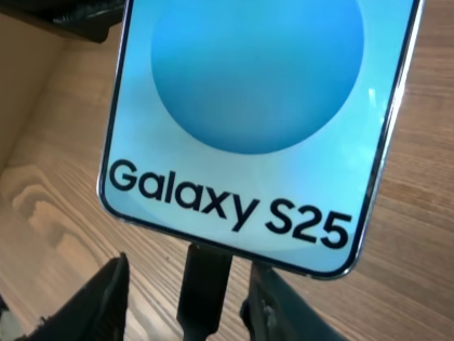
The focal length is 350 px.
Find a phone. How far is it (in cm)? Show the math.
Location: (270, 33)
Edge pixels: (119, 55), (395, 119)
Span in pixels = sqrt((395 - 119)^2 + (119 - 55)^2) = 283 px
Physical span: about 6.9 cm
Depth = focal length * physical span / span in pixels = 350 * 6.9 / 283 = 8.5 cm
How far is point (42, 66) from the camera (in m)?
0.830
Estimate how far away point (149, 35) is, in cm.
9.3
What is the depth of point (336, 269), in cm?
7.8
